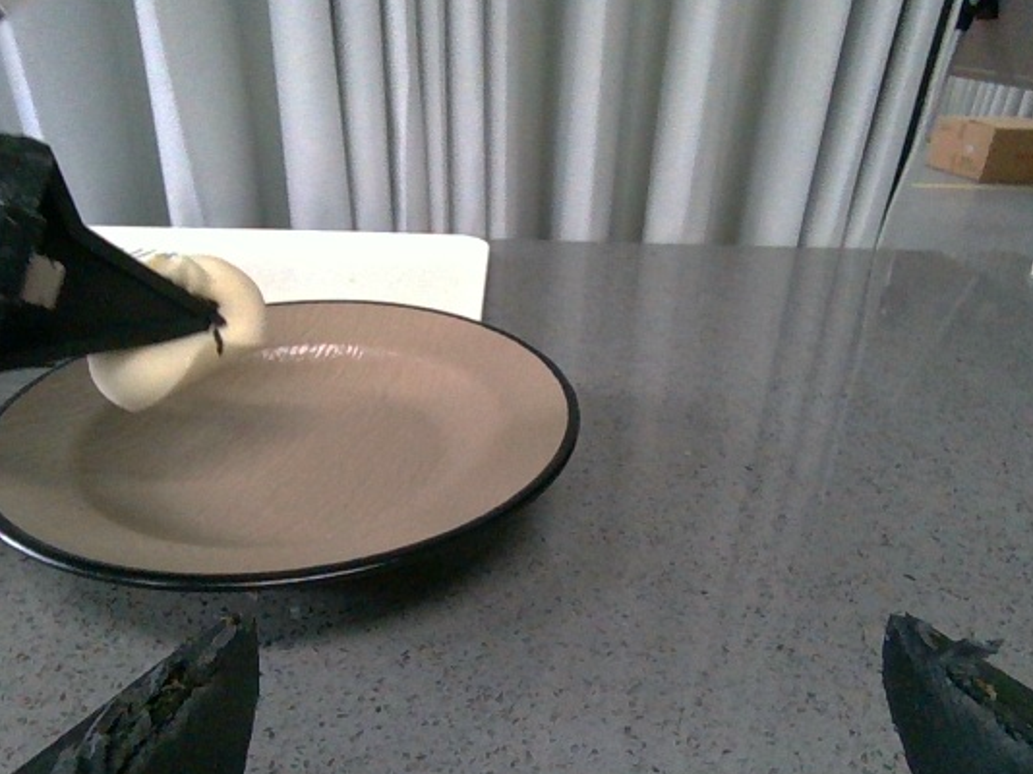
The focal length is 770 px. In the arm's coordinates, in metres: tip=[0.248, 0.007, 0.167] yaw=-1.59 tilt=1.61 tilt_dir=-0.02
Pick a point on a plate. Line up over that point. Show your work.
Plate: at (320, 465)
Going straight down, the gripper lands: below the picture
Gap right in the picture ≈ -0.082 m
Gap up in the picture ≈ 0.209 m
Picture right, in the arm's axes = (cos(yaw), sin(yaw)) = (cos(-1.59), sin(-1.59)) = (-0.019, -1.000)
Picture up, in the arm's axes = (-sin(yaw), cos(yaw)) = (1.000, -0.019)
Move = gap right * picture right + gap up * picture up = -0.082 * (-0.019, -1.000) + 0.209 * (1.000, -0.019) = (0.211, 0.078) m
Target = tip + move = (0.248, 0.007) + (0.211, 0.078) = (0.459, 0.085) m
Length of the move = sqrt(0.211^2 + 0.078^2) = 0.225 m
Lined up before the move (within 0.02 m)? 0.225 >= 0.02, so no
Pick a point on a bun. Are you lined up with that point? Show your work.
Bun: at (188, 345)
Going straight down, the gripper lands: below the picture
Gap right in the picture ≈ -0.121 m
Gap up in the picture ≈ 0.194 m
Picture right, in the arm's axes = (cos(yaw), sin(yaw)) = (cos(-1.59), sin(-1.59)) = (-0.019, -1.000)
Picture up, in the arm's axes = (-sin(yaw), cos(yaw)) = (1.000, -0.019)
Move = gap right * picture right + gap up * picture up = -0.121 * (-0.019, -1.000) + 0.194 * (1.000, -0.019) = (0.196, 0.117) m
Target = tip + move = (0.248, 0.007) + (0.196, 0.117) = (0.444, 0.124) m
Length of the move = sqrt(0.196^2 + 0.117^2) = 0.228 m
Lined up (within 0.02 m)? 0.228 >= 0.02, so no
